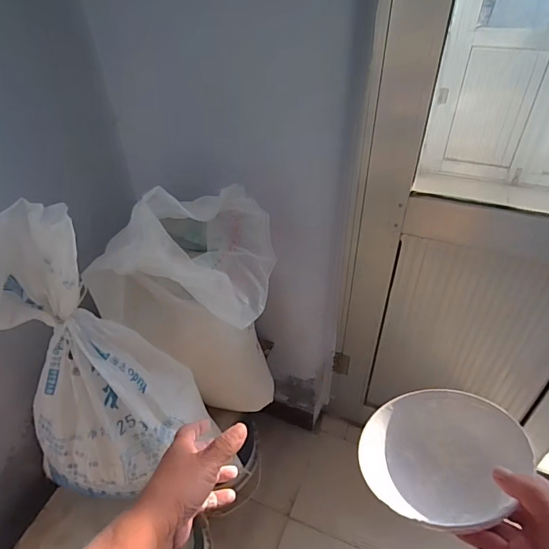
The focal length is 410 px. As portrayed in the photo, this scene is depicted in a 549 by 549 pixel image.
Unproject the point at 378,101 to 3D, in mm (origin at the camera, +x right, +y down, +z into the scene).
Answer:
(192, -321, 763)

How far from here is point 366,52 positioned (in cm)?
71.8

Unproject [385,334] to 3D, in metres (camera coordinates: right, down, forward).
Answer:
(0.311, 0.168, 1.157)

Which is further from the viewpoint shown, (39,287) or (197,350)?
(197,350)

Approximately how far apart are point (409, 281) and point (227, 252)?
47.3 centimetres

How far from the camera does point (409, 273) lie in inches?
39.48

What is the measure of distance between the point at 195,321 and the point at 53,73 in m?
0.568

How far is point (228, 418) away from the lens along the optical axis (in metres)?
1.030

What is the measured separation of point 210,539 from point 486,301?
0.990 m

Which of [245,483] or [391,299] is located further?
[245,483]

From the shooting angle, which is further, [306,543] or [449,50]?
[449,50]

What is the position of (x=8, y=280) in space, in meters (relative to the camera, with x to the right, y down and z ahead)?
(-0.382, 0.008, 0.591)

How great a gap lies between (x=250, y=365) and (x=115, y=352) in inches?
15.55

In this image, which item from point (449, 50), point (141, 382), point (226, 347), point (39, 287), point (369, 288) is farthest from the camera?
point (449, 50)

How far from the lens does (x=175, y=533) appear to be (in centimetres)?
34.6

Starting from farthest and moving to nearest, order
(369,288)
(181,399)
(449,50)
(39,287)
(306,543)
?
(449,50) → (306,543) → (369,288) → (181,399) → (39,287)

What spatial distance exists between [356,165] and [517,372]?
0.697m

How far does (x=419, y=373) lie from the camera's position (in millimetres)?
1219

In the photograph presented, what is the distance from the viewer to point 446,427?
1.488 ft

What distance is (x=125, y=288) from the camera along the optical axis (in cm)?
79.4

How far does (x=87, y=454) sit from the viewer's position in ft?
2.437

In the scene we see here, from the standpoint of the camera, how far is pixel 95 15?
811 mm

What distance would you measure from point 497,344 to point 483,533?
30.61 inches
